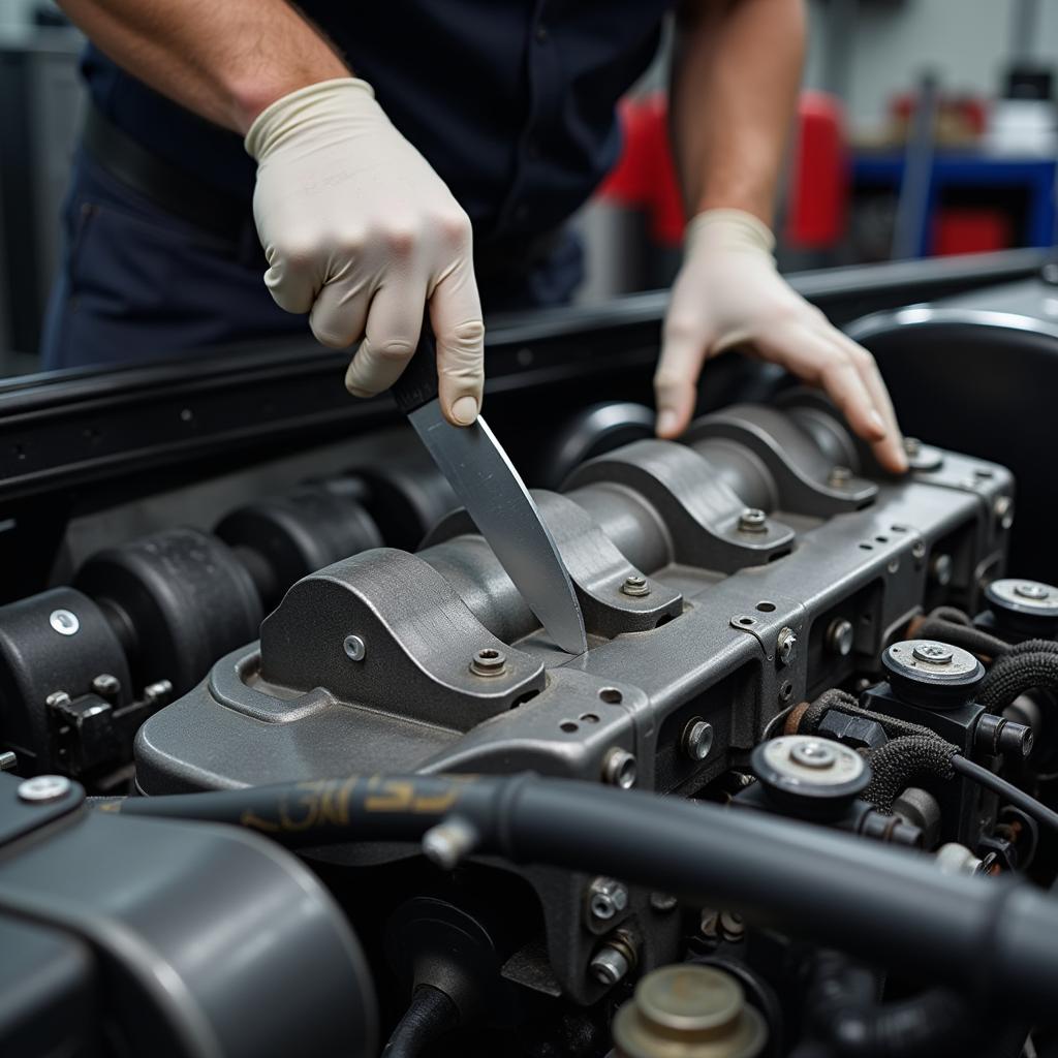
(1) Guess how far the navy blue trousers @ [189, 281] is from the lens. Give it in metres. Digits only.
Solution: 1.240
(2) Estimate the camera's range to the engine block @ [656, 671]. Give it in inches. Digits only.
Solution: 30.9
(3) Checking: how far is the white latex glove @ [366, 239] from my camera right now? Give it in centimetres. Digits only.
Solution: 88.0
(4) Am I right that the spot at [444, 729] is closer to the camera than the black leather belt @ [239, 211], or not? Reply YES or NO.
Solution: YES
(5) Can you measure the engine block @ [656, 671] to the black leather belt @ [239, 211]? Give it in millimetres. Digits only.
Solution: 563
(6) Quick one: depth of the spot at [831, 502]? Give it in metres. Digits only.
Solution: 0.991
